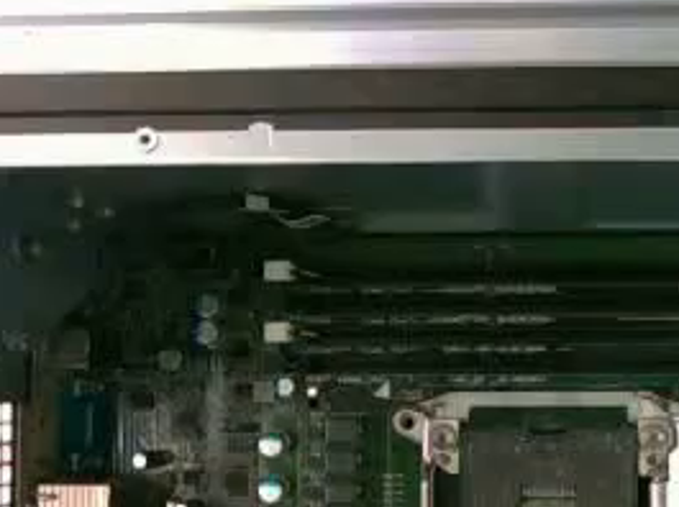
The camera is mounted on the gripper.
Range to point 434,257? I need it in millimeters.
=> 345 mm
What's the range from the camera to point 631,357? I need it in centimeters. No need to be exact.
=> 33 cm
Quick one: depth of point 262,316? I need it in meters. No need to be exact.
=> 0.35 m
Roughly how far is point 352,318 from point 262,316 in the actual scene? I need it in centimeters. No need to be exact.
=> 3 cm
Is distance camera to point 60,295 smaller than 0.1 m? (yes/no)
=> no
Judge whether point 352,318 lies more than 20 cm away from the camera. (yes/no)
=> yes
